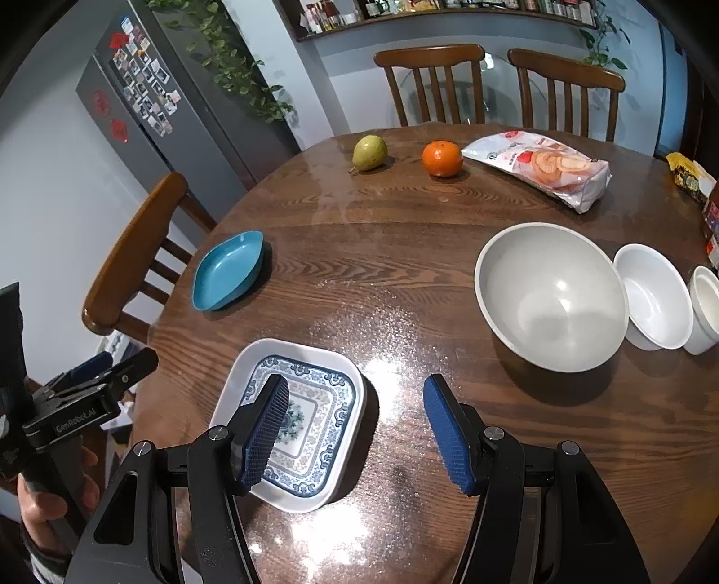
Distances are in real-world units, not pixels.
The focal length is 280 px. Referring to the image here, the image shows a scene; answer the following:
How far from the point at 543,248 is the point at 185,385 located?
0.452m

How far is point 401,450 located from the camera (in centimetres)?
20.6

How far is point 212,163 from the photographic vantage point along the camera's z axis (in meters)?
1.009

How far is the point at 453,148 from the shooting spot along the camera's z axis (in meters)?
0.336

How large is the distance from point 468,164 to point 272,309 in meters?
0.371

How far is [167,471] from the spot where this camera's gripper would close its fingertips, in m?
0.093

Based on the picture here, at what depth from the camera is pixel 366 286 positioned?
0.308 metres

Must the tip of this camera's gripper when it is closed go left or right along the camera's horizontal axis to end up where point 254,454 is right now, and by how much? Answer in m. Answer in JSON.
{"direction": "left", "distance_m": 0.034}

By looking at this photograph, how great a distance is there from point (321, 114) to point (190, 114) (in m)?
0.639

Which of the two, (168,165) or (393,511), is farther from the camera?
(168,165)

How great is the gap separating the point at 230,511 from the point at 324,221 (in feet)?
1.290

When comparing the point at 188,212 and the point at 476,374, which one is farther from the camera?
the point at 188,212

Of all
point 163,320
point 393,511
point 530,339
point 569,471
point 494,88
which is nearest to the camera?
point 569,471

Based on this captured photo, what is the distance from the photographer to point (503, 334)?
0.178 meters

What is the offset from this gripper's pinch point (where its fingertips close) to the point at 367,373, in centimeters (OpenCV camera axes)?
(0.9, 2.4, 12.4)

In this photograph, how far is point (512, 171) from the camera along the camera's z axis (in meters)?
0.312

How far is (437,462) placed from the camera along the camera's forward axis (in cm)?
19.2

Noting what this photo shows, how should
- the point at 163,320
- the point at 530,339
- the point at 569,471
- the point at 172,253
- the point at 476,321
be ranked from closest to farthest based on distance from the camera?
the point at 569,471 < the point at 530,339 < the point at 476,321 < the point at 163,320 < the point at 172,253

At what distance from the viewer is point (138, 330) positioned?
39.6 cm

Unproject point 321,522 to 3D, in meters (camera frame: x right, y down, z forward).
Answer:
(-0.031, 0.186, 0.187)

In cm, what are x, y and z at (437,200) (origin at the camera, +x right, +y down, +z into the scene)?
(11.0, -14.8, 35.1)

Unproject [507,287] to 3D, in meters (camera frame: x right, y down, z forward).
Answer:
(0.137, -0.019, 0.227)

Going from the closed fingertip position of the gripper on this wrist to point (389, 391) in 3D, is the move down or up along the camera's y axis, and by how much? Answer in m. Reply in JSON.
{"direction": "down", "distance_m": 0.038}

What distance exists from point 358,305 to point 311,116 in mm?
1302

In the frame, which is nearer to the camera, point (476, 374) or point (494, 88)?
point (476, 374)

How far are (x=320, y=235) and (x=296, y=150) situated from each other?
1314 mm

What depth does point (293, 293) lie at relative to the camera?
338 millimetres
